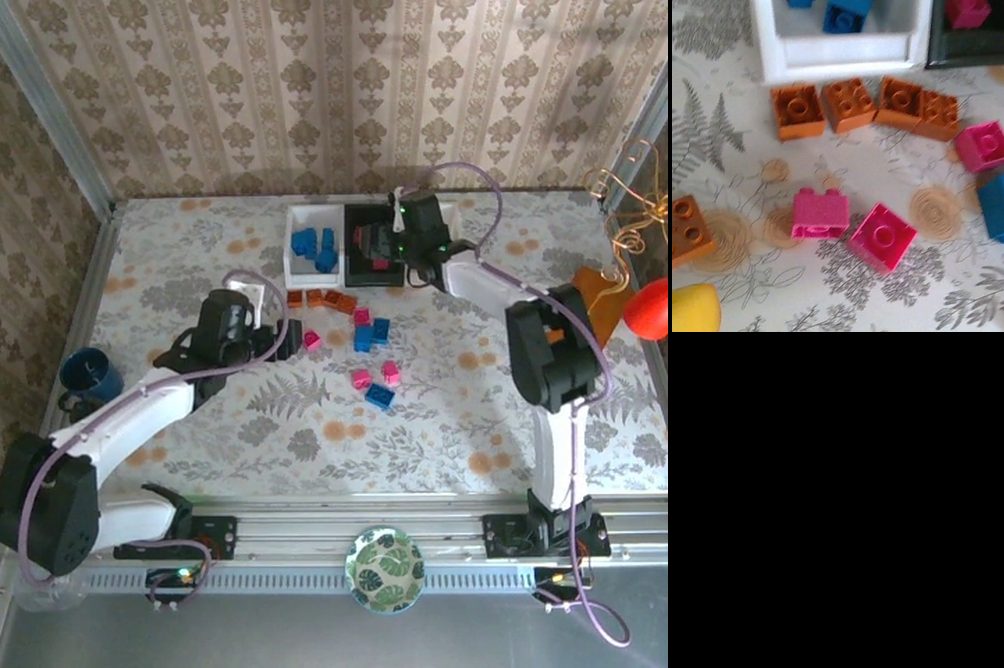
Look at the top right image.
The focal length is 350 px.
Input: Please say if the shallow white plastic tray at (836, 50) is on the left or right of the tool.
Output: left
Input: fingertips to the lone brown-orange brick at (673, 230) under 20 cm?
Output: Yes.
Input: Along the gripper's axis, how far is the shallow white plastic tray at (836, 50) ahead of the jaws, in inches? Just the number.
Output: 7.2
